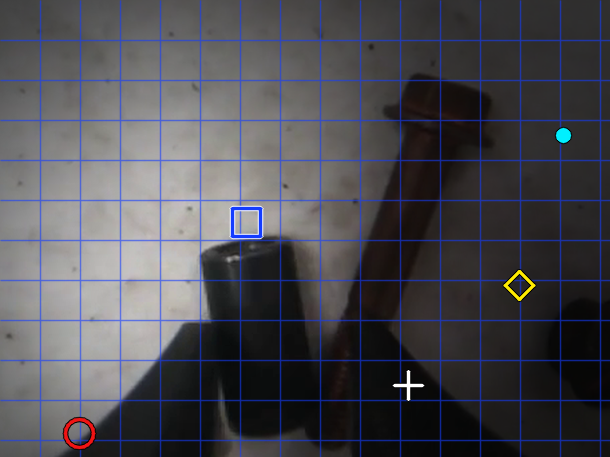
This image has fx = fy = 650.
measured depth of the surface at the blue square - 13cm
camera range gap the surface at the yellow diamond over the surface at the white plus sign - 4cm
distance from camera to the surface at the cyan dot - 13cm
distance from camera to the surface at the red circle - 14cm
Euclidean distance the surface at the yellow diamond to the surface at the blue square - 6cm
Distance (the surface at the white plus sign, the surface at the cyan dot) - 6cm
